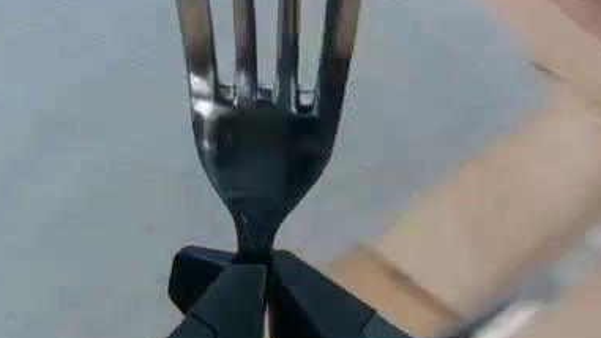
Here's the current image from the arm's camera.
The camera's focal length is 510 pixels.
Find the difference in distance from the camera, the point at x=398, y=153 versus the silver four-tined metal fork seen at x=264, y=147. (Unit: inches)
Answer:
Roughly 2.1 inches.
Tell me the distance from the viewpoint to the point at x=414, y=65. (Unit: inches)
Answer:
Around 6.4 inches.
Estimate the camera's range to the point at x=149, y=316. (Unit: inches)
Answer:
Somewhere near 6.3 inches.
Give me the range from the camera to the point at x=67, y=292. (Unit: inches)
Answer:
The point at x=67, y=292 sits about 6.4 inches away.
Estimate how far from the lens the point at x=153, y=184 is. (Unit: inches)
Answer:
That's 6.4 inches.
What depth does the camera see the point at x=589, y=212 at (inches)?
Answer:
Roughly 6.3 inches.
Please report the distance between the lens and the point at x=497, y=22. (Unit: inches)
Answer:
Depth: 6.4 inches.
